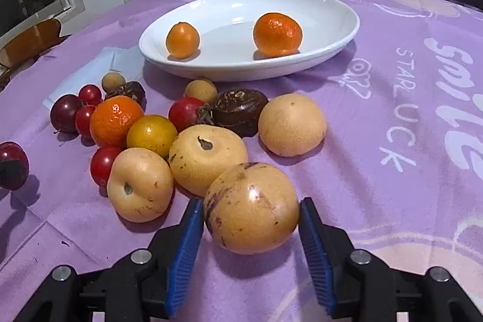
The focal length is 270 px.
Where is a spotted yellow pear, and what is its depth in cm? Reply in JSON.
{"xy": [249, 218], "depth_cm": 10.7}
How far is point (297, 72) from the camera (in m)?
0.254
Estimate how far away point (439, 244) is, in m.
0.122
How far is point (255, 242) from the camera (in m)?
0.108
